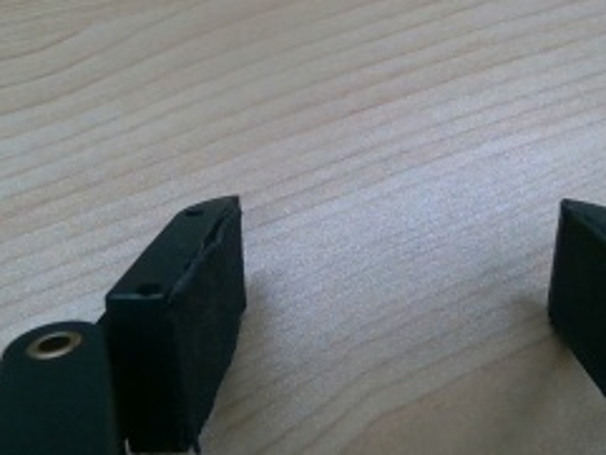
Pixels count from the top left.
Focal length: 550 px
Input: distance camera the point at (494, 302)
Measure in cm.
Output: About 10.5cm.
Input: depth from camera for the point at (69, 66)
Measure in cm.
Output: About 14.0cm.
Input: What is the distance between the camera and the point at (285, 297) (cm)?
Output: About 10.8cm.
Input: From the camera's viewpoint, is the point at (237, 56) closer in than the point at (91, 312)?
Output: No.
